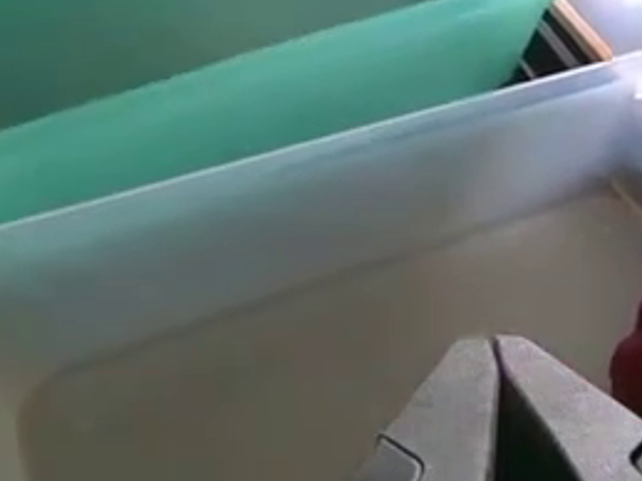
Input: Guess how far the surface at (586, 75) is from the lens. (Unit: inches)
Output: about 10.4 inches
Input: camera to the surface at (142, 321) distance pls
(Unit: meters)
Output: about 0.269 meters
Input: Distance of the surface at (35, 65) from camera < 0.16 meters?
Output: nope
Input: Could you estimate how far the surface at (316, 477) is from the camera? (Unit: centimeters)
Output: about 25.1 centimeters
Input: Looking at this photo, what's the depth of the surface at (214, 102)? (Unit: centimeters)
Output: about 27.0 centimeters
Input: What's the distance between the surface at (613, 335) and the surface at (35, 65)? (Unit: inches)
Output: about 10.2 inches
